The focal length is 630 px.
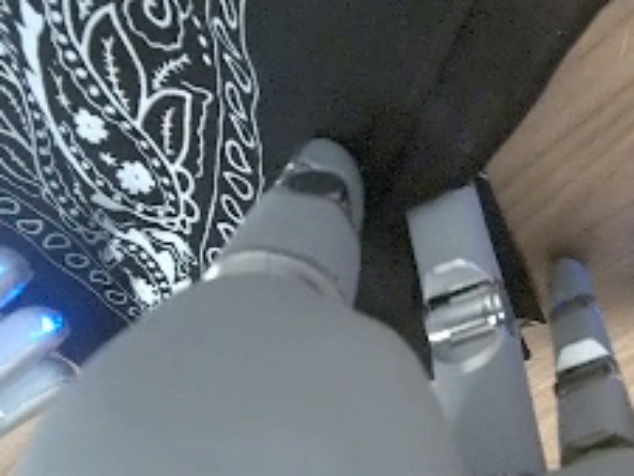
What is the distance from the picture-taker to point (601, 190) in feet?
0.560

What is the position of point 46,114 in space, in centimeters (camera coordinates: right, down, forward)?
(-6.9, -3.0, 19.7)

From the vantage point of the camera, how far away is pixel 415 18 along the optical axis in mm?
139

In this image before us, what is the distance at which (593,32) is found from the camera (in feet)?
0.490

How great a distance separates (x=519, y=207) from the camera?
0.600ft

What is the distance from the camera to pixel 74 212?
219 mm

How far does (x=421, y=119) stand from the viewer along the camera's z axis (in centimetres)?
15.1

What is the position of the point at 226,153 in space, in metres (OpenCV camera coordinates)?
(-0.022, -0.020, 0.181)

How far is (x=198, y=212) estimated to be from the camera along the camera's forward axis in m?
0.198

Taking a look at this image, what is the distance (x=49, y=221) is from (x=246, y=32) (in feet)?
0.337

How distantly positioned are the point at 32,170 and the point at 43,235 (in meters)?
0.025

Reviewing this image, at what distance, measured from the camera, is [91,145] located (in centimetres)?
19.7

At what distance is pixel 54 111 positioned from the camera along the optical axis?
19.5 centimetres

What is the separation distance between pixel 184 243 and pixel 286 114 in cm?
5.9

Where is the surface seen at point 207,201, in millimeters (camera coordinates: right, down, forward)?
(-29, -9, 194)

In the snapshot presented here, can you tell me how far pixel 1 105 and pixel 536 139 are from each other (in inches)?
5.82

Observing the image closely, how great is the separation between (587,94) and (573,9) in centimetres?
3.2
